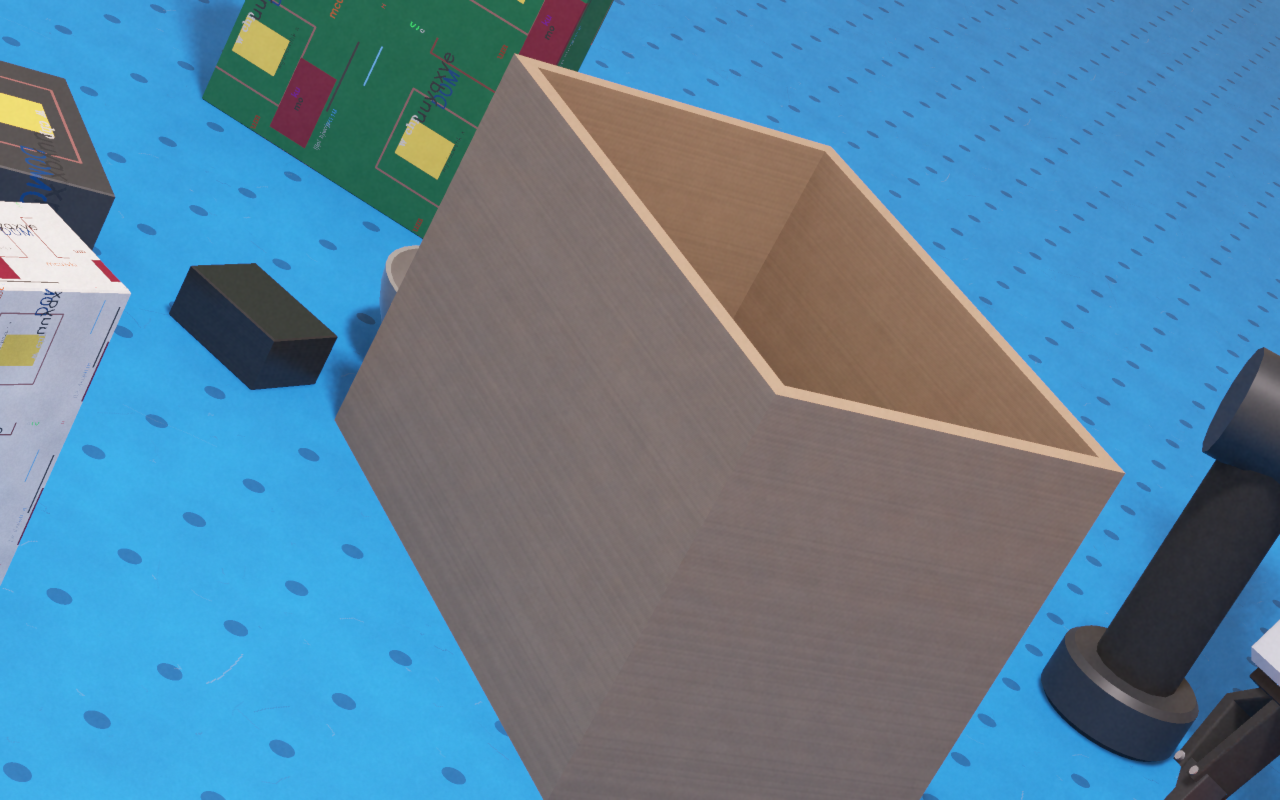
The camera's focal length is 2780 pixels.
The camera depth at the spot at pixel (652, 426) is 1.20 meters.
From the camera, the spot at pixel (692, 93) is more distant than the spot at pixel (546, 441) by 0.94 meters.
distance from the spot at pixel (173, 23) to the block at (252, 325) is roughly 0.46 meters
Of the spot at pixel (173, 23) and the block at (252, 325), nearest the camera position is the block at (252, 325).
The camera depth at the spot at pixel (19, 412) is 1.07 meters.
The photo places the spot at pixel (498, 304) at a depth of 1.32 meters.
